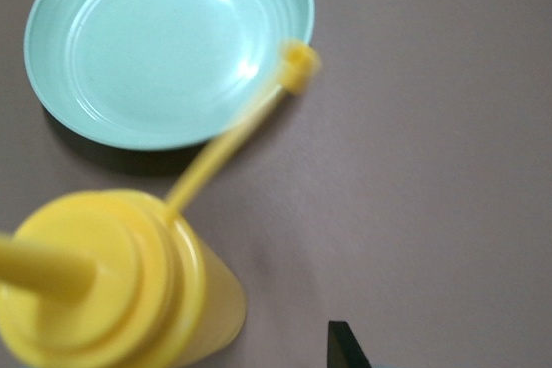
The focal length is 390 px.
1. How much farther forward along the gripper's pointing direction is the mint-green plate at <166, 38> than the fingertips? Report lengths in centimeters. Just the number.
13.6
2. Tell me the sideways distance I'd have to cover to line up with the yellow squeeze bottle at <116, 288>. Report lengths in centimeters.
1.8 left
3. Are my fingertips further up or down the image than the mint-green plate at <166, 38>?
down
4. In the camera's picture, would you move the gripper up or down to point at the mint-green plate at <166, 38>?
up
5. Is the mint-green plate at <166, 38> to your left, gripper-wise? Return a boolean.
true
